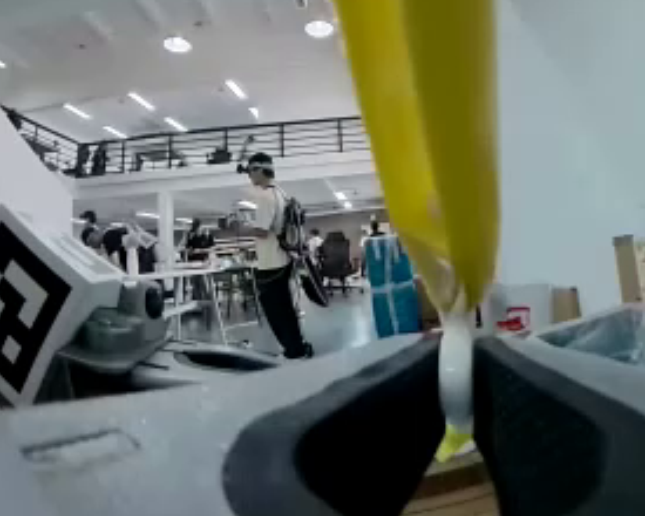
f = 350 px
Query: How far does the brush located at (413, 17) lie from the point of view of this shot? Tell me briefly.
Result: Roughly 2.5 inches.
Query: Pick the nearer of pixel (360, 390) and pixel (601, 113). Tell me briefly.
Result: Pixel (360, 390), it seems.
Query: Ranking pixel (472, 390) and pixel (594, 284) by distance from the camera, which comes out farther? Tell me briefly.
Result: It's pixel (594, 284).
